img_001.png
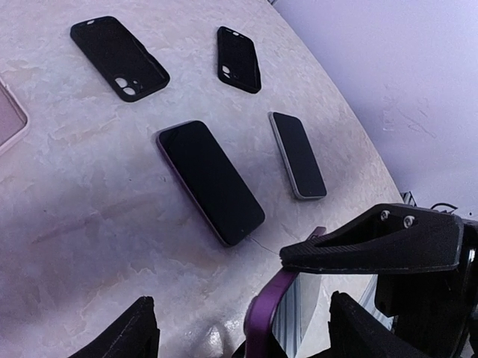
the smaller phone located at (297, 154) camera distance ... 40 cm
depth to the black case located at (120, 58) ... 29 cm
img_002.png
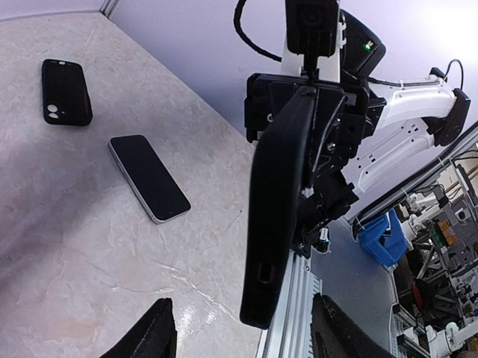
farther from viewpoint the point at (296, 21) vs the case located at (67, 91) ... the case located at (67, 91)
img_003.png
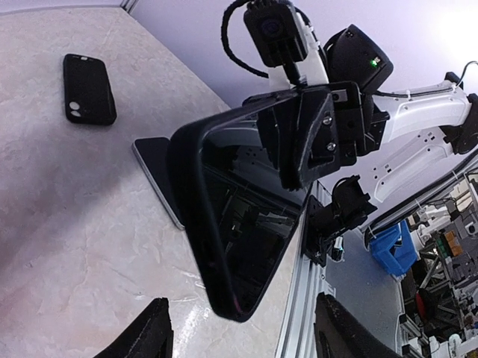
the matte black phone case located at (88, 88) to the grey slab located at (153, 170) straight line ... 17 cm
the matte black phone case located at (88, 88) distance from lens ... 33 cm
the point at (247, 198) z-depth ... 11 cm
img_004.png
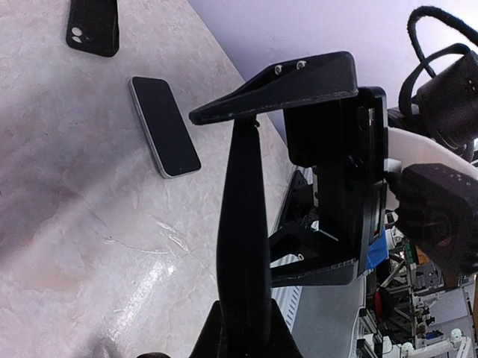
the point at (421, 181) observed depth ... 9 cm
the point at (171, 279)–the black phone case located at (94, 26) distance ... 34 cm
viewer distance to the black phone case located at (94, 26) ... 28 cm
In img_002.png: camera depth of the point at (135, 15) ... 62 cm
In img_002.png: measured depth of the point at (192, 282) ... 31 cm
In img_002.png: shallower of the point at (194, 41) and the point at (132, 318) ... the point at (132, 318)
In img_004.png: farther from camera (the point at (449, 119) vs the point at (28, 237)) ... the point at (28, 237)
